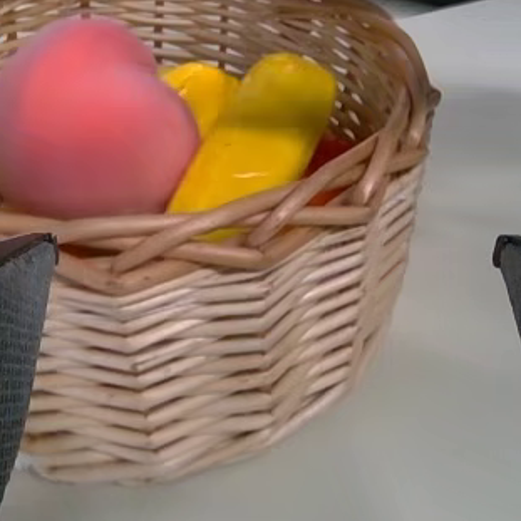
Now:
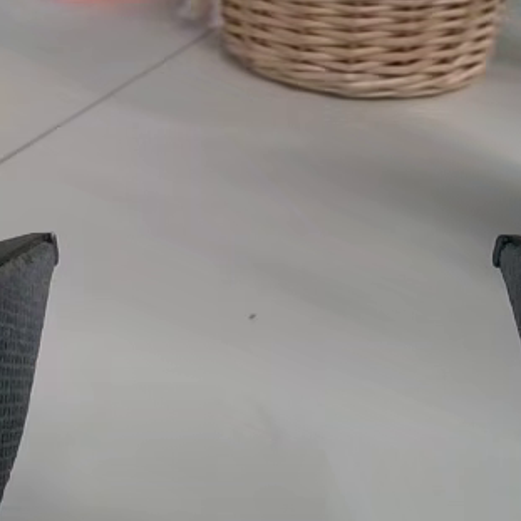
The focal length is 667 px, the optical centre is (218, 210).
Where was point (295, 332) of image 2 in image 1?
hidden
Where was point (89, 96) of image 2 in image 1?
hidden
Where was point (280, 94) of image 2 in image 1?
hidden
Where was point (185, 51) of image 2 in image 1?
hidden
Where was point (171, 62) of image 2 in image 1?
hidden
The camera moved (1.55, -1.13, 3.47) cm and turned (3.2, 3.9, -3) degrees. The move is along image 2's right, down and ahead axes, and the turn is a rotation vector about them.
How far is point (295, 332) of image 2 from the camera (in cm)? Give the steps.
Same point in image 1: hidden, so can't triangulate
Estimated depth ≈ 24.4 cm
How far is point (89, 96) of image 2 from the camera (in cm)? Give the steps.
Same point in image 1: hidden, so can't triangulate
Estimated depth ≈ 39.3 cm
